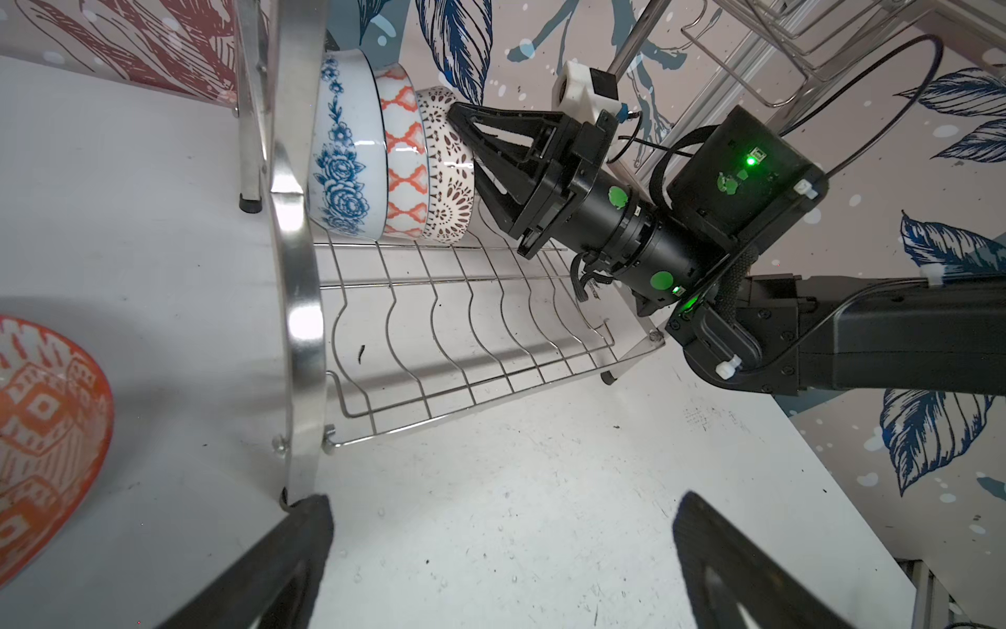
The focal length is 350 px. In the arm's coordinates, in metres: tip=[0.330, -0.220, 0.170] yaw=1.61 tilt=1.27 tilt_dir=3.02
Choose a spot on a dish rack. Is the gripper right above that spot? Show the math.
Dish rack: at (294, 273)
Spot straight below the gripper: (362, 596)
Error right in the picture ~ -0.073 m
Error up in the picture ~ 0.064 m
Picture right, in the arm's axes = (cos(yaw), sin(yaw)) = (cos(1.61), sin(1.61)) = (-0.039, 0.999)
Picture up, in the arm's axes = (-sin(yaw), cos(yaw)) = (-0.999, -0.039)
Move = error right * picture right + error up * picture up = -0.073 * (-0.039, 0.999) + 0.064 * (-0.999, -0.039) = (-0.061, -0.075) m
New position = tip + move = (0.330, -0.220) + (-0.061, -0.075) = (0.269, -0.295) m
Length of the move = sqrt((-0.061)**2 + (-0.075)**2) = 0.097 m
Lined up (within 0.02 m)? 0.097 >= 0.02, so no
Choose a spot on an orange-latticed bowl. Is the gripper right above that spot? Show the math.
Orange-latticed bowl: at (404, 163)
Spot straight below the gripper: (362, 596)
Error right in the picture ~ -0.052 m (measured in the arm's xy plane; from this camera angle, the point appears right of the landing spot)
Error up in the picture ~ 0.190 m
Picture right, in the arm's axes = (cos(yaw), sin(yaw)) = (cos(1.61), sin(1.61)) = (-0.039, 0.999)
Picture up, in the arm's axes = (-sin(yaw), cos(yaw)) = (-0.999, -0.039)
Move = error right * picture right + error up * picture up = -0.052 * (-0.039, 0.999) + 0.190 * (-0.999, -0.039) = (-0.188, -0.059) m
New position = tip + move = (0.330, -0.220) + (-0.188, -0.059) = (0.142, -0.279) m
Length of the move = sqrt((-0.188)**2 + (-0.059)**2) = 0.197 m
Lined up (within 0.02 m)? 0.197 >= 0.02, so no
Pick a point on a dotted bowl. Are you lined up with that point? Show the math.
Dotted bowl: at (449, 184)
Spot straight below the gripper: (362, 596)
Error right in the picture ~ -0.020 m (measured in the arm's xy plane; from this camera angle, the point appears right of the landing spot)
Error up in the picture ~ 0.202 m
Picture right, in the arm's axes = (cos(yaw), sin(yaw)) = (cos(1.61), sin(1.61)) = (-0.039, 0.999)
Picture up, in the arm's axes = (-sin(yaw), cos(yaw)) = (-0.999, -0.039)
Move = error right * picture right + error up * picture up = -0.020 * (-0.039, 0.999) + 0.202 * (-0.999, -0.039) = (-0.201, -0.028) m
New position = tip + move = (0.330, -0.220) + (-0.201, -0.028) = (0.129, -0.248) m
Length of the move = sqrt((-0.201)**2 + (-0.028)**2) = 0.203 m
Lined up (within 0.02 m)? 0.203 >= 0.02, so no
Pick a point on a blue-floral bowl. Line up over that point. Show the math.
Blue-floral bowl: at (344, 153)
Spot straight below the gripper: (362, 596)
Error right in the picture ~ -0.084 m
Error up in the picture ~ 0.175 m
Picture right, in the arm's axes = (cos(yaw), sin(yaw)) = (cos(1.61), sin(1.61)) = (-0.039, 0.999)
Picture up, in the arm's axes = (-sin(yaw), cos(yaw)) = (-0.999, -0.039)
Move = error right * picture right + error up * picture up = -0.084 * (-0.039, 0.999) + 0.175 * (-0.999, -0.039) = (-0.172, -0.091) m
New position = tip + move = (0.330, -0.220) + (-0.172, -0.091) = (0.158, -0.311) m
Length of the move = sqrt((-0.172)**2 + (-0.091)**2) = 0.195 m
Lined up to begin with (within 0.02 m)? 0.195 >= 0.02, so no
